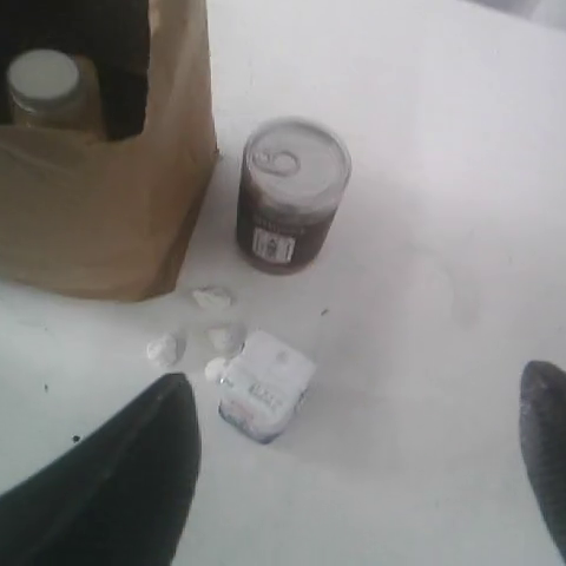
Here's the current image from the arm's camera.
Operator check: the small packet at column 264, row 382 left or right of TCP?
left

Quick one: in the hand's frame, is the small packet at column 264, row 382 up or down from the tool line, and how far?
112 mm down

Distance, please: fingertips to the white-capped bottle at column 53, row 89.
292 mm

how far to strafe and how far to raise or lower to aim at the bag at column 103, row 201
114 mm left, then 3 mm up

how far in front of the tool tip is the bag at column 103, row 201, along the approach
167 mm

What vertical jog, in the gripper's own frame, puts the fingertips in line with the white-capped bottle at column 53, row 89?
48 mm up

